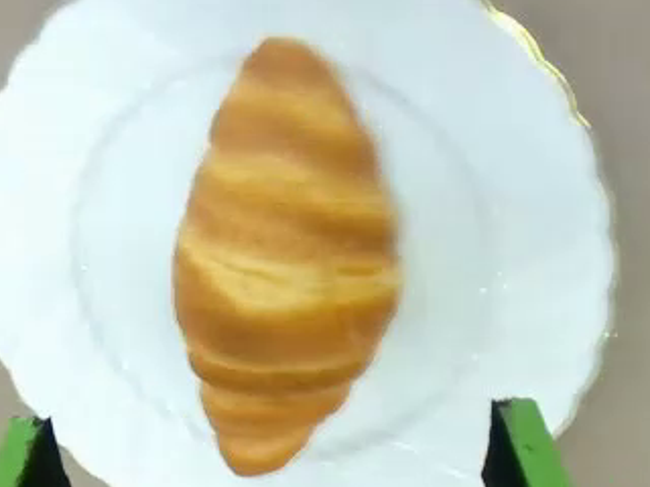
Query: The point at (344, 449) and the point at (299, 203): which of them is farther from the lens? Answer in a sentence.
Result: The point at (344, 449) is the more distant one.
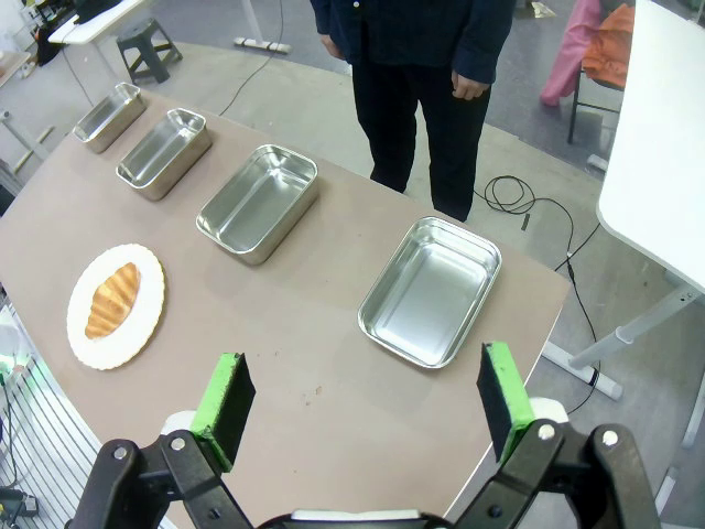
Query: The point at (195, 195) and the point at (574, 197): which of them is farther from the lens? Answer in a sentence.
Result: The point at (574, 197) is the more distant one.
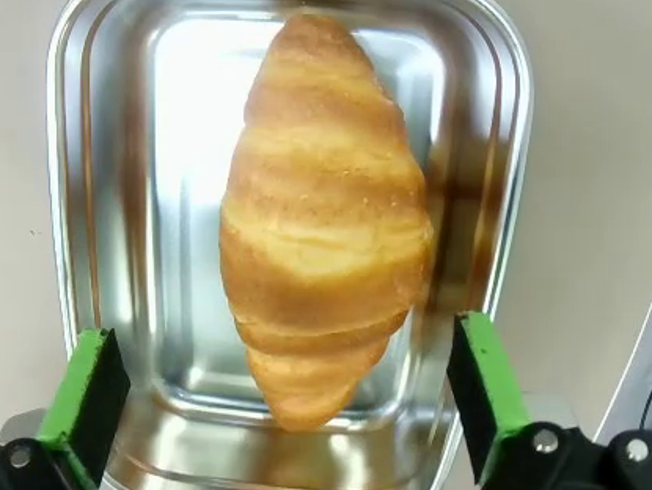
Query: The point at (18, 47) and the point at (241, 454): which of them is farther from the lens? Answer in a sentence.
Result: The point at (241, 454) is the more distant one.
